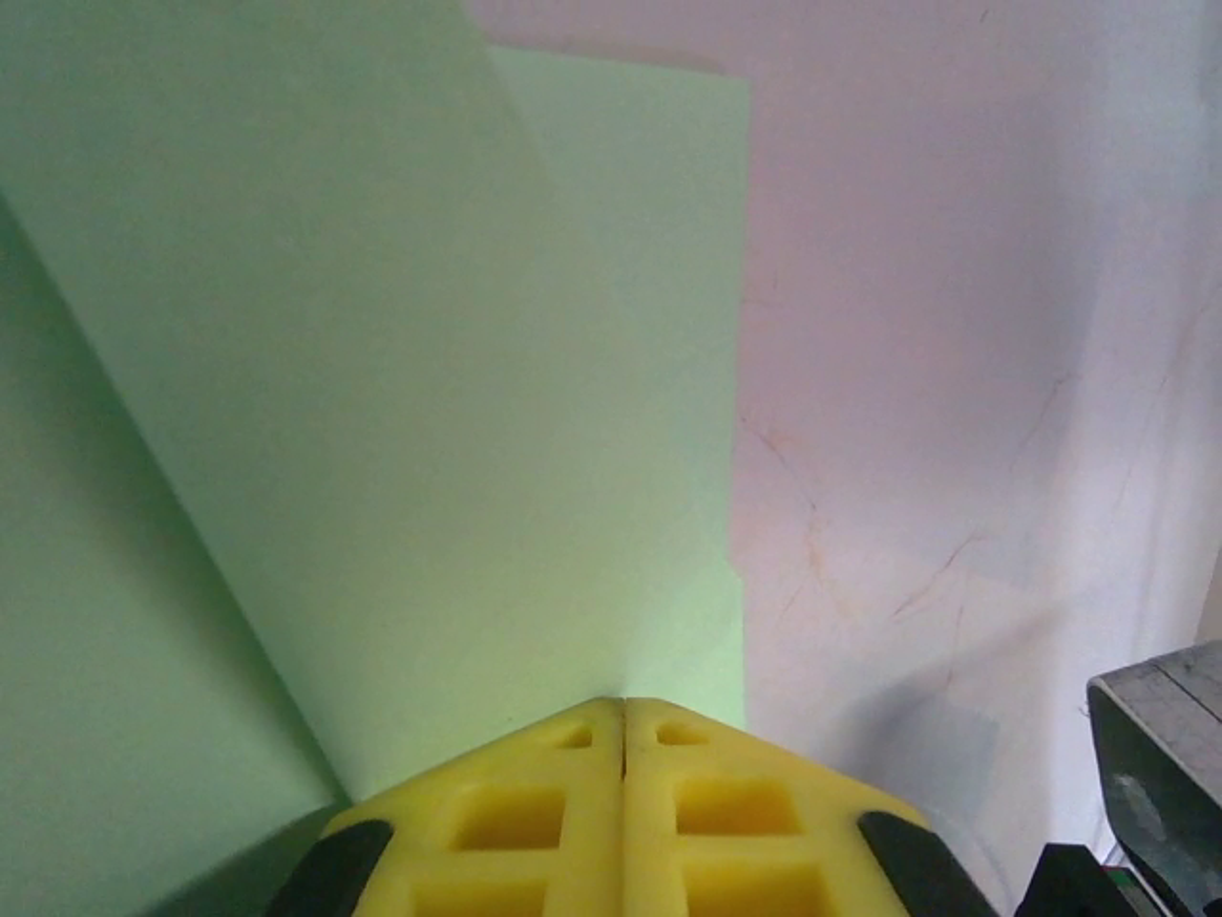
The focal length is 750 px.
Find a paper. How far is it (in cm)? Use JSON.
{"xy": [291, 214], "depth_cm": 5.5}
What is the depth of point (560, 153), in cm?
7.1
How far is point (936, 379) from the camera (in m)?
0.14
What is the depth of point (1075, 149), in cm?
16.1
